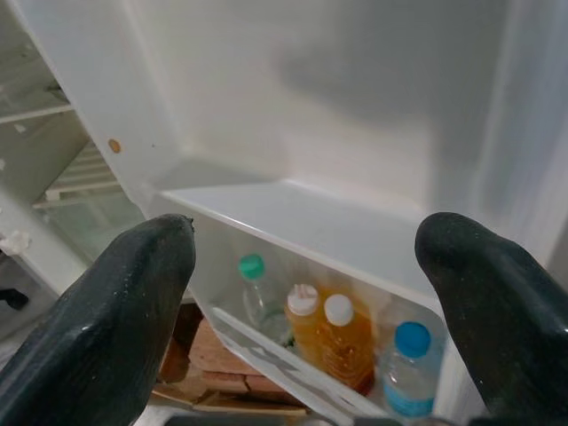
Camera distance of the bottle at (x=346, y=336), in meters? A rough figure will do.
roughly 0.41 metres
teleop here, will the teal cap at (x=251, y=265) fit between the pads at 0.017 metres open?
no
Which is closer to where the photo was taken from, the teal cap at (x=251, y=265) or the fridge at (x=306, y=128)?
the fridge
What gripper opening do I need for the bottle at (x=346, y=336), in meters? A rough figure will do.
roughly 0.06 metres
